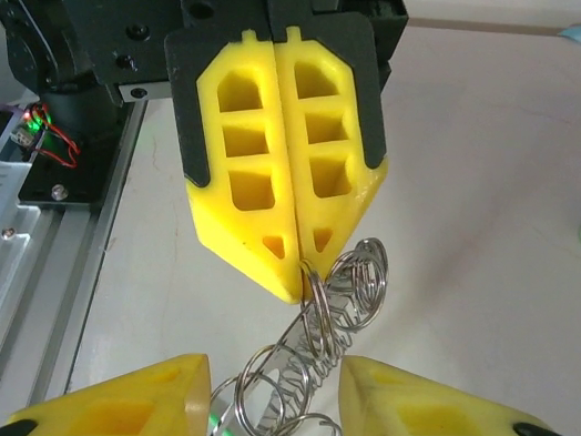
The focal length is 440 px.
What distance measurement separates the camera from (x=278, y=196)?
0.343 feet

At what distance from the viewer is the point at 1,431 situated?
60 millimetres

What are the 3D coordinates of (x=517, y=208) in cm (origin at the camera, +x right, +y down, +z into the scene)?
(21.1, -0.9, 41.5)

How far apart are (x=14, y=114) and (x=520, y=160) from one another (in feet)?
1.704

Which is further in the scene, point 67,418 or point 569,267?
point 569,267

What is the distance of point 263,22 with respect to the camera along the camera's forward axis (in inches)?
4.42

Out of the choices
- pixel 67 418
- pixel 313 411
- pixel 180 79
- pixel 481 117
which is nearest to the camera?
pixel 67 418

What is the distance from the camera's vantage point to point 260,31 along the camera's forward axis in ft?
0.363

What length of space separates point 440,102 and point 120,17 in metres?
0.461

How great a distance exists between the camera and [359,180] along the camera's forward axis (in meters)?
0.109

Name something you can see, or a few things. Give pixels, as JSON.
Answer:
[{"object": "keyring", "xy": [325, 318]}]

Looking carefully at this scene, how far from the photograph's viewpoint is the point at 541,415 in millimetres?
293

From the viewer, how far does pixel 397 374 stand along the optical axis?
82mm

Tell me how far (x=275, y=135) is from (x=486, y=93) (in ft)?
1.662

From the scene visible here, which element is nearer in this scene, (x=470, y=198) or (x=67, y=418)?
(x=67, y=418)

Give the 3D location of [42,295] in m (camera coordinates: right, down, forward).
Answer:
(-0.181, 0.057, 0.308)

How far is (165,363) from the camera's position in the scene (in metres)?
0.084
